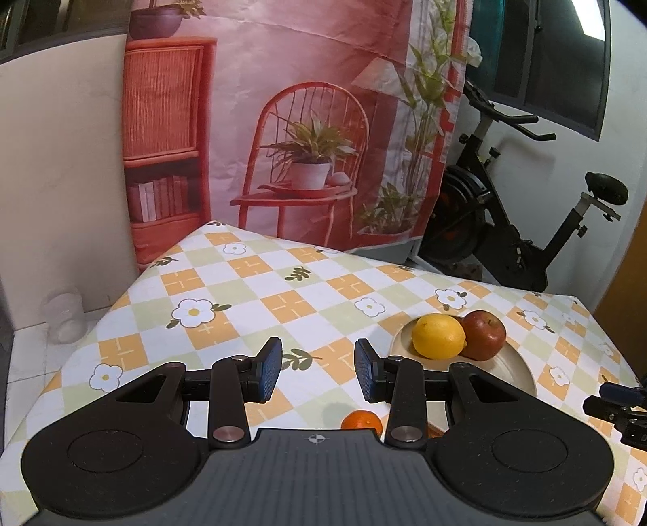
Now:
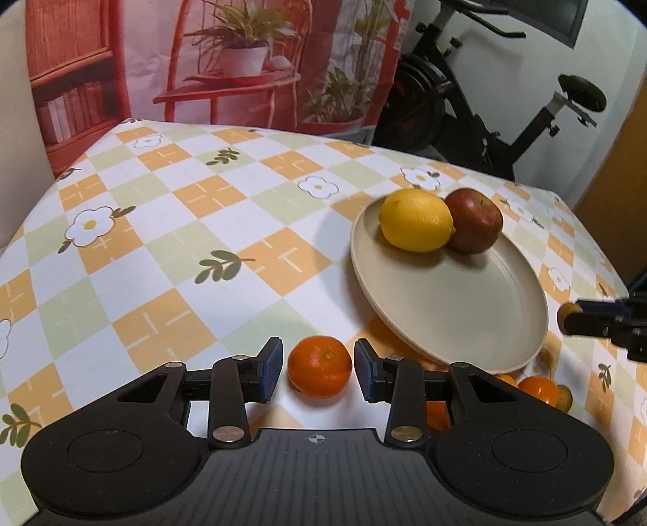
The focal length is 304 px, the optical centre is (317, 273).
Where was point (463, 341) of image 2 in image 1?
hidden
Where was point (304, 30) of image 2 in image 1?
[361, 148]
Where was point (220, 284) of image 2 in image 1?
[297, 372]
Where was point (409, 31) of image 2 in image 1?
[453, 143]
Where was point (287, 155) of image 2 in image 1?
[347, 277]
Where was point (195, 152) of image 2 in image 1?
[275, 266]
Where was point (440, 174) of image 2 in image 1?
[467, 293]
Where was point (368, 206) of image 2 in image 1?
[406, 324]
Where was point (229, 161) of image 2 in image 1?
[302, 278]
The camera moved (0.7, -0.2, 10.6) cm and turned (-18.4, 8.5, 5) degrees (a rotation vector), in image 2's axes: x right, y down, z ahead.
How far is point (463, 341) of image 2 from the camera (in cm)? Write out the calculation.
Match in image 1: hidden, so can't triangulate
Depth ≈ 21.0 cm
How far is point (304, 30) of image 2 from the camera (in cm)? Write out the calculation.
Match in image 1: (361, 148)
Lens distortion: too large to triangulate
Depth ≈ 66.6 cm
